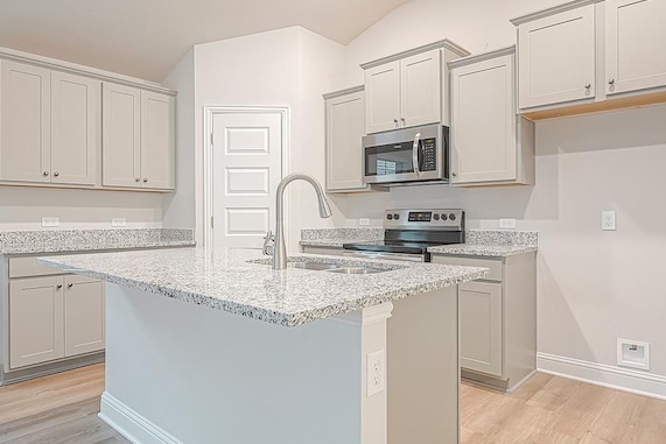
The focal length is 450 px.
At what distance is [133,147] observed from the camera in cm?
395

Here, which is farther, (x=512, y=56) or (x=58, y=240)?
(x=58, y=240)

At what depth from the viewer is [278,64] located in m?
4.05

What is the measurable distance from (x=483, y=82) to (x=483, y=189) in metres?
0.80

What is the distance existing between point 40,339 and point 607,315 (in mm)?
3787

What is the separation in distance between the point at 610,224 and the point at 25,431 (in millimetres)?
3551

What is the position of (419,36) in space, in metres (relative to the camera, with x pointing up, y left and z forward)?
(1.61, -0.75, 3.91)

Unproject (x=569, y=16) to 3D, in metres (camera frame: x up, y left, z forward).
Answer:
(1.21, -1.40, 2.66)

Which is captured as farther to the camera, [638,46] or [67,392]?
[67,392]

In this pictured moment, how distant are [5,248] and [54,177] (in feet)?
2.07

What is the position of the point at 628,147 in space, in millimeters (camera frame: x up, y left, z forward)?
(466, -1844, 2814)

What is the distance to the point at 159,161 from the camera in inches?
163

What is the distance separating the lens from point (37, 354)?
123 inches

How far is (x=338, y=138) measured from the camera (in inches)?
163

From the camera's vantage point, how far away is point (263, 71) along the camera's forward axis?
4.04 metres

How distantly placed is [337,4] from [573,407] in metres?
3.48

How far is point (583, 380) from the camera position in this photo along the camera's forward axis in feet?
9.81

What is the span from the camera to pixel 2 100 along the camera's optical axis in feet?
10.6

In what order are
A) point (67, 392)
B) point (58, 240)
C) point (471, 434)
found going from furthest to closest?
point (58, 240), point (67, 392), point (471, 434)

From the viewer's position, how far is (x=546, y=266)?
3.17 meters

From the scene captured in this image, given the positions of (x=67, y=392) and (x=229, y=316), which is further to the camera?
(x=67, y=392)

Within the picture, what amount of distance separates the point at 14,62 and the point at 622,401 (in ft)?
15.0

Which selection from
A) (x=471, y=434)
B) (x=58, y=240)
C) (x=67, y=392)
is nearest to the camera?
(x=471, y=434)
